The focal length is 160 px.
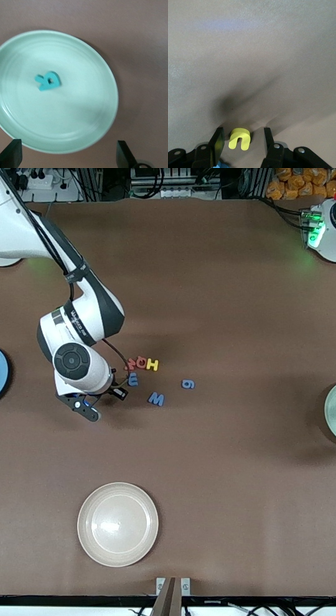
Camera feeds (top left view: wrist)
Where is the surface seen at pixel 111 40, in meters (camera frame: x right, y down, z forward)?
(0.038, -0.062, 0.228)

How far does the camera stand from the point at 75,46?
0.223 metres

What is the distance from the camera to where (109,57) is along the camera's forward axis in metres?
0.237

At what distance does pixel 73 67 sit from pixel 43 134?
0.436 feet

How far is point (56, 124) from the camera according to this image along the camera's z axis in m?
0.276

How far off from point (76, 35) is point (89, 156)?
0.223 meters

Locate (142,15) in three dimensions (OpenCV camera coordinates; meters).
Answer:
(0.078, -0.090, 0.216)

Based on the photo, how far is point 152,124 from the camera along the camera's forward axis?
0.273m

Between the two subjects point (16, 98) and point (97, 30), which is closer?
point (97, 30)

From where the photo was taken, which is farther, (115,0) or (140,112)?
(140,112)

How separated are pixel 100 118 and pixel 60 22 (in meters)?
0.156

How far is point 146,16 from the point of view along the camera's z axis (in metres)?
0.216

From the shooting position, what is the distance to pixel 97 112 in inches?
10.26

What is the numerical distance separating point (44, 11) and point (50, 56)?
60 millimetres

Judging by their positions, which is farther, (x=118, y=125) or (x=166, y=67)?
(x=118, y=125)

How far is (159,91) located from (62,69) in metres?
0.153

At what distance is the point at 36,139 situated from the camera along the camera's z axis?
0.911 feet

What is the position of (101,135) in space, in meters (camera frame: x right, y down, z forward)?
(0.028, 0.082, 0.253)

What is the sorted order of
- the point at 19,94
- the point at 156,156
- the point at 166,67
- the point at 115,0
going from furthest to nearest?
the point at 156,156 → the point at 19,94 → the point at 166,67 → the point at 115,0

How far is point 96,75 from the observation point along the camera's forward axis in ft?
0.790

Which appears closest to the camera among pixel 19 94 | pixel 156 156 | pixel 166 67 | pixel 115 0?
pixel 115 0

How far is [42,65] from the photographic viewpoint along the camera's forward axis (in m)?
0.242

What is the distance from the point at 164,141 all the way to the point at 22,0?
31.8cm
